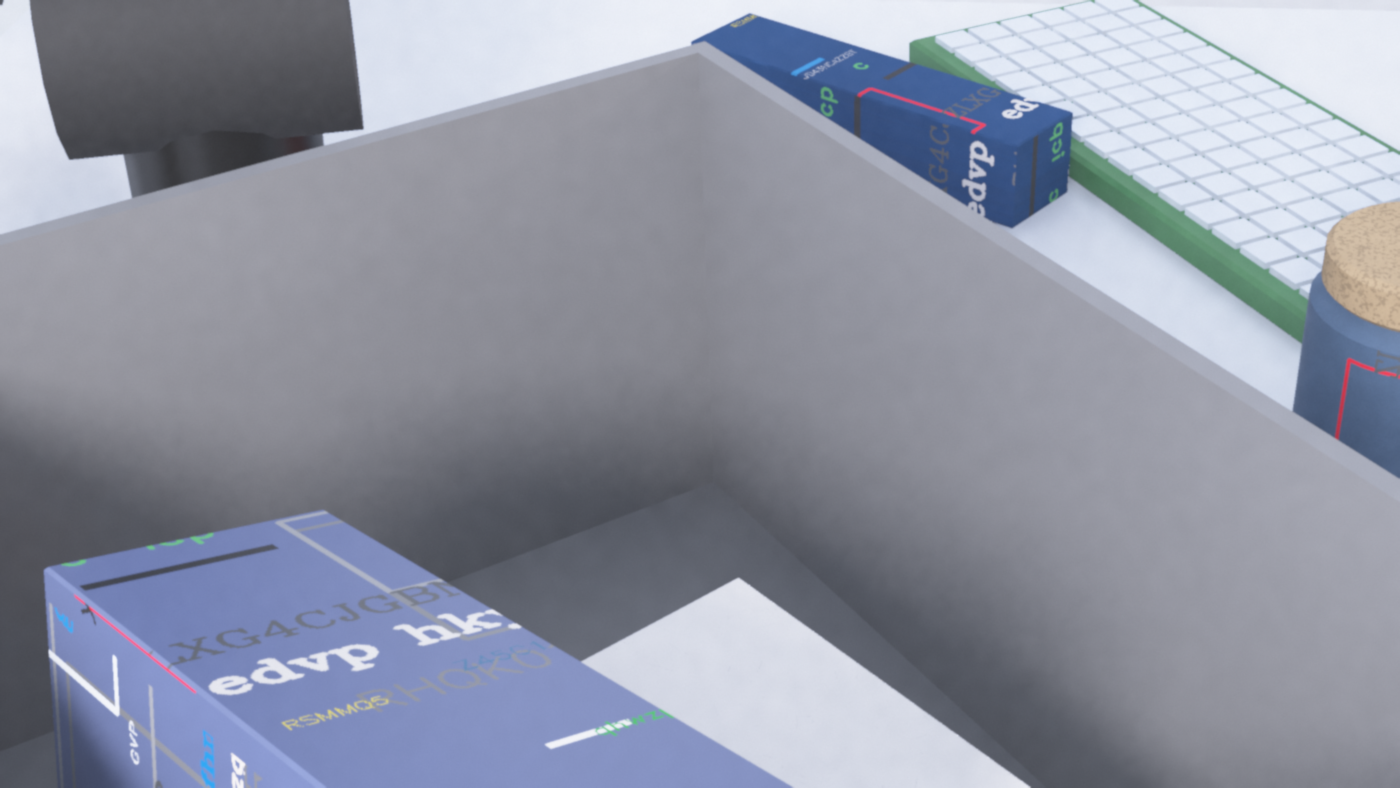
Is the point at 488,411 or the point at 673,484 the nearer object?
the point at 488,411

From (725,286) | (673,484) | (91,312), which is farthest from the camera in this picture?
(673,484)

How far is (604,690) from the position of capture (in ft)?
1.32

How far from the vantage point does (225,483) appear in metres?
0.65

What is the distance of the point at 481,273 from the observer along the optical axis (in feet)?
2.17

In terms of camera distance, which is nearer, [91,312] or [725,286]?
[91,312]

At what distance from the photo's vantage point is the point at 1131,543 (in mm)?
544

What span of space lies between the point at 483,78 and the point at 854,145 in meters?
0.49

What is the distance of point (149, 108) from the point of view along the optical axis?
732 mm

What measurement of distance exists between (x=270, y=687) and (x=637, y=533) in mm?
340

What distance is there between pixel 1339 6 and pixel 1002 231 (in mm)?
2447

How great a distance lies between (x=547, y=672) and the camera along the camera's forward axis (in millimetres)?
409

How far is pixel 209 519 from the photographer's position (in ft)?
2.13

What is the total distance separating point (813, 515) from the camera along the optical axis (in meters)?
0.70

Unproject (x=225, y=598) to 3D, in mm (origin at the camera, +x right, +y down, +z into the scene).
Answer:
(-99, 43, 439)

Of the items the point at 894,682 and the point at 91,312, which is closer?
the point at 91,312

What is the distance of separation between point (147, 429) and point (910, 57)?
1.788 ft

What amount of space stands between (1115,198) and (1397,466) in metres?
0.30

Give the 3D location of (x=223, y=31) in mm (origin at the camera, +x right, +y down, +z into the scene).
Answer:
(-164, -124, 721)

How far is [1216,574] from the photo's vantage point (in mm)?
517

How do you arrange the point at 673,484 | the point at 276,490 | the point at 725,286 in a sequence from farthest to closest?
the point at 673,484 → the point at 725,286 → the point at 276,490

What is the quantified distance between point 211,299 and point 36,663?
128 mm

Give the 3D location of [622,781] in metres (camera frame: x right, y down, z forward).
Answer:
(-0.014, 0.068, 0.366)
